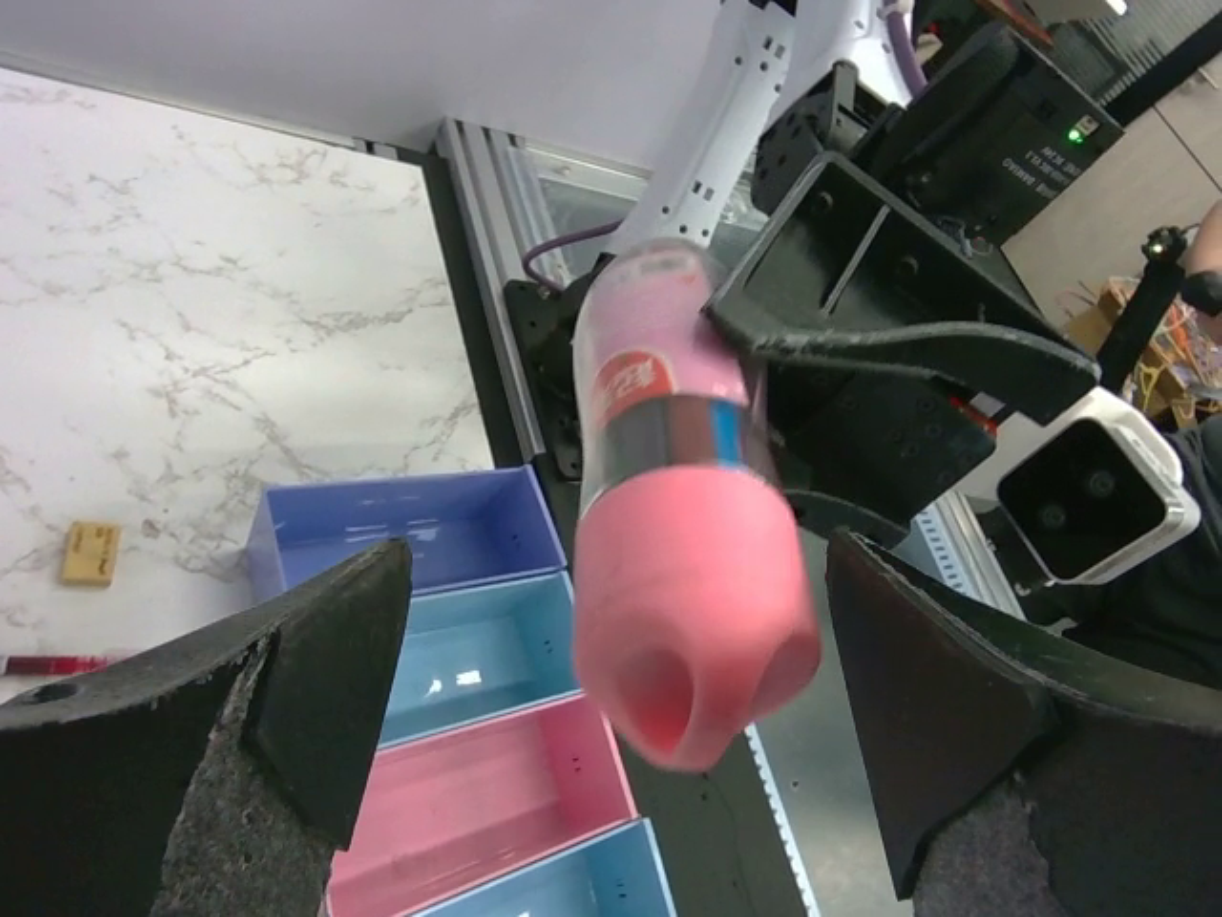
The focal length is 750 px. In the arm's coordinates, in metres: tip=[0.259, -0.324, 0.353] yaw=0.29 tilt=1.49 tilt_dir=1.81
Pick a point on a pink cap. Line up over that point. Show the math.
Pink cap: at (697, 631)
Going straight down, the gripper lands at: (613, 554)
Error right in the image ≈ -0.003 m
Error up in the image ≈ -0.026 m
Image right, in the arm's axes = (cos(yaw), sin(yaw)) = (cos(0.29), sin(0.29)) = (0.958, 0.286)
Image up, in the arm's axes = (-sin(yaw), cos(yaw)) = (-0.286, 0.958)
Move = error right × image right + error up × image up = -0.003 × (0.958, 0.286) + (-0.026) × (-0.286, 0.958) = (0.005, -0.026) m
Goal = tip + move = (0.259, -0.324) + (0.005, -0.026) = (0.264, -0.350) m
Length of the move = √(0.005² + (-0.026)²) = 0.026 m
Already lined up (within 0.02 m)? 0.026 ≥ 0.02, so no
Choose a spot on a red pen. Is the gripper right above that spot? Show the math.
Red pen: at (10, 663)
Going straight down, the gripper lands at: (613, 554)
Error right in the image ≈ -0.154 m
Error up in the image ≈ 0.052 m (measured in the arm's xy plane; from this camera angle, the point appears below the landing spot)
Image right, in the arm's axes = (cos(yaw), sin(yaw)) = (cos(0.29), sin(0.29)) = (0.958, 0.286)
Image up, in the arm's axes = (-sin(yaw), cos(yaw)) = (-0.286, 0.958)
Move = error right × image right + error up × image up = -0.154 × (0.958, 0.286) + 0.052 × (-0.286, 0.958) = (-0.162, 0.006) m
Goal = tip + move = (0.259, -0.324) + (-0.162, 0.006) = (0.097, -0.318) m
Length of the move = √((-0.162)² + 0.006²) = 0.162 m
Lined up (within 0.02 m)? 0.162 ≥ 0.02, so no
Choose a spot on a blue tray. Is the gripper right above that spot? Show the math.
Blue tray: at (478, 526)
Going straight down, the gripper lands at: (613, 554)
Error right in the image ≈ 0.072 m (measured in the arm's xy plane; from this camera angle, the point appears left of the landing spot)
Error up in the image ≈ 0.193 m
Image right, in the arm's axes = (cos(yaw), sin(yaw)) = (cos(0.29), sin(0.29)) = (0.958, 0.286)
Image up, in the arm's axes = (-sin(yaw), cos(yaw)) = (-0.286, 0.958)
Move = error right × image right + error up × image up = 0.072 × (0.958, 0.286) + 0.193 × (-0.286, 0.958) = (0.014, 0.205) m
Goal = tip + move = (0.259, -0.324) + (0.014, 0.205) = (0.273, -0.119) m
Length of the move = √(0.014² + 0.205²) = 0.205 m
Lined up (within 0.02 m)? 0.205 ≥ 0.02, so no
